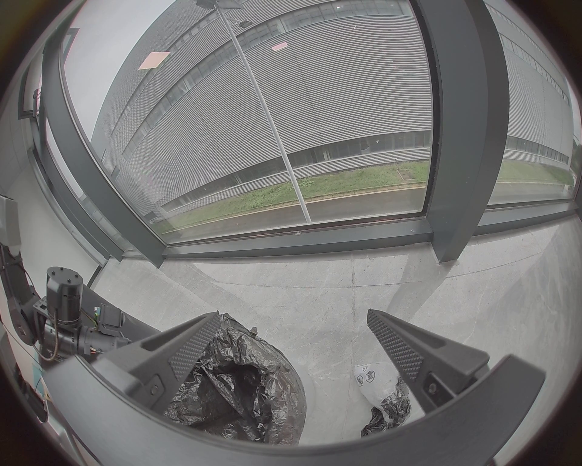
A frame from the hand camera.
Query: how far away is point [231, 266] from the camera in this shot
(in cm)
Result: I'd say 63.3 cm.
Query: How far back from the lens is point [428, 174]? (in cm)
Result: Point [428, 174] sits about 33.7 cm away.
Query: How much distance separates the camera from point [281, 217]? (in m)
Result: It's about 0.569 m away.
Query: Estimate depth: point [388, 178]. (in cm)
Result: Approximately 38.7 cm.
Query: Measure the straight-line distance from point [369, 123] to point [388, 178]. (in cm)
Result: approx 16.2 cm
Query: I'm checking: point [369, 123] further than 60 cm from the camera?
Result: no
